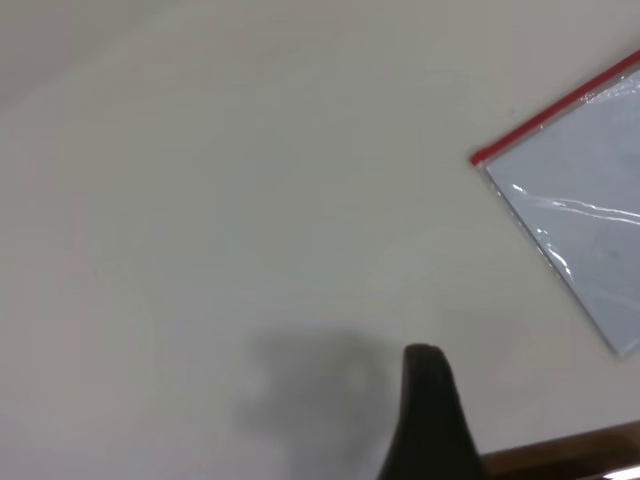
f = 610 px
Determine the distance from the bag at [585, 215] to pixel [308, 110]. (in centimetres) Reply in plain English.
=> 28.8 cm or so.
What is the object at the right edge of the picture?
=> It is a clear plastic pouch with a red strip along its top edge and something pale grey inside.
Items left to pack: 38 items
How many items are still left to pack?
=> 38 items
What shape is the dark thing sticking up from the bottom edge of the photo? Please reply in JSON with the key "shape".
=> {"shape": "tapered with a rounded tip"}
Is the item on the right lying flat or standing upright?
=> Lying flat
